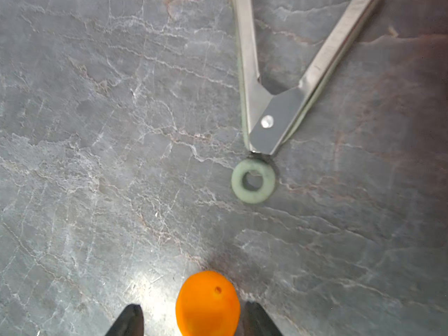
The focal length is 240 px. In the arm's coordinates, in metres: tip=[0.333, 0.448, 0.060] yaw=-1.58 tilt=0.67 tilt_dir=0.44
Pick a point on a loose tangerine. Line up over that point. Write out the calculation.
Loose tangerine: at (207, 310)
Spot straight below the gripper: (202, 299)
Offset right in the picture ≈ 0.003 m
Offset up in the picture ≈ -0.004 m
Picture right, in the arm's axes = (cos(yaw), sin(yaw)) = (cos(-1.58), sin(-1.58)) = (-0.009, -1.000)
Picture up, in the arm's axes = (-sin(yaw), cos(yaw)) = (1.000, -0.009)
Move = offset right * picture right + offset up * picture up = 0.003 * (-0.009, -1.000) + (-0.004) * (1.000, -0.009) = (-0.004, -0.003) m
New position = tip + move = (0.333, 0.448) + (-0.004, -0.003) = (0.329, 0.445) m
Length of the move = sqrt((-0.004)^2 + (-0.003)^2) = 0.005 m
Lined up to begin with (within 0.02 m)? 0.005 < 0.02, so yes
